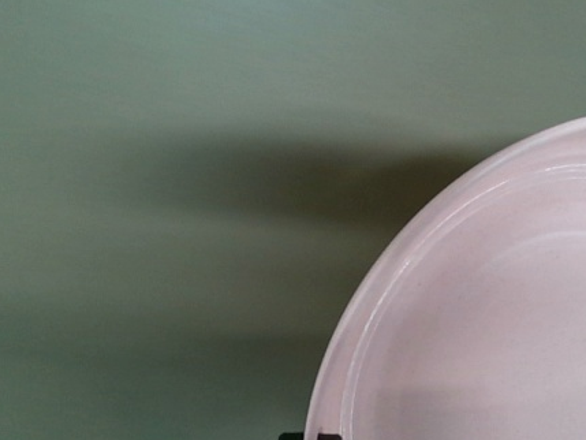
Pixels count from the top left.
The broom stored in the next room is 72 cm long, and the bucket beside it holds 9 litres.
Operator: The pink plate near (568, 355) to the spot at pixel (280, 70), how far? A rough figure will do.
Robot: The distance is about 155 millimetres.
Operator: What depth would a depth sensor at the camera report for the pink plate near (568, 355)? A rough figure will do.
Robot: Approximately 165 millimetres.
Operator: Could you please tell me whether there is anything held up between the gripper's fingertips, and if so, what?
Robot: Nothing visible
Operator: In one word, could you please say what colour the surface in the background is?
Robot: Green
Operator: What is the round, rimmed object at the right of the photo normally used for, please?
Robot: Serving food
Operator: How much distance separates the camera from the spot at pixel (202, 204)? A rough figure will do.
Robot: Looks like 239 millimetres.
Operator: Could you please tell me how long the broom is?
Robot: 72 cm
